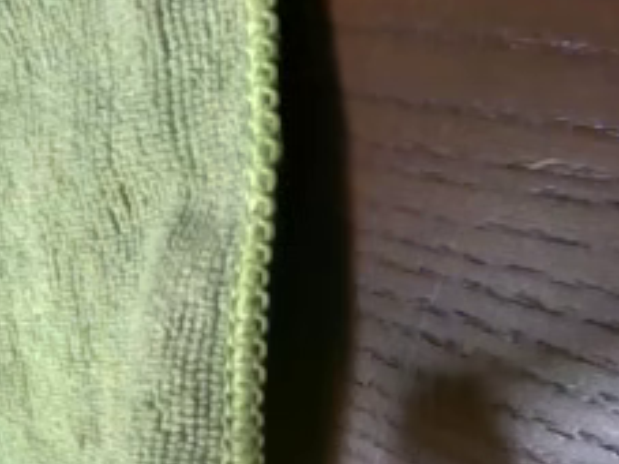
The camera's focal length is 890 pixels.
Find the depth of point (350, 402). Answer: 4.3 in
What's the depth to point (244, 345)? Answer: 4.2 in
In this picture, how far from the camera is point (23, 129)? Answer: 5.8 in
how far is it point (23, 129) to point (350, 402) Answer: 3.0 in
Point (287, 328) or point (535, 53): which one is farther away from the camera? Answer: point (287, 328)
Could you work out the distance between point (601, 88) and point (287, 328)? Answer: 2.0 in
